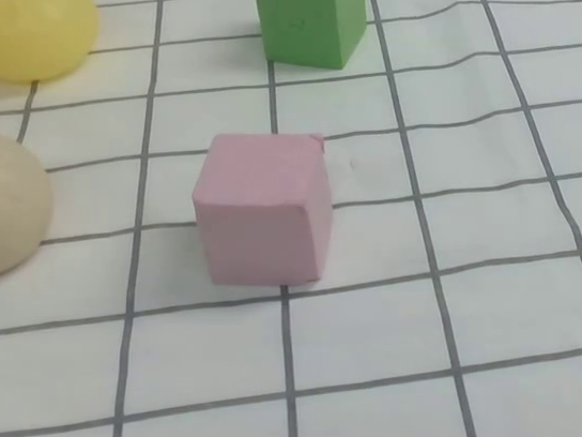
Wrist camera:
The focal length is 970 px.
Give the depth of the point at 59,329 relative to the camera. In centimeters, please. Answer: 30.4 cm
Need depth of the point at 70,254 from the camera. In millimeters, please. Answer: 330 mm
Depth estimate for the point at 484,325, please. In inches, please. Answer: 11.0 in
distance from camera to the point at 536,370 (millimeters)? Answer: 264 mm
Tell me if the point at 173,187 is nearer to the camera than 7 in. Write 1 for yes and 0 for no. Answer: 0
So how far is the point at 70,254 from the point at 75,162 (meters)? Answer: 0.050 m
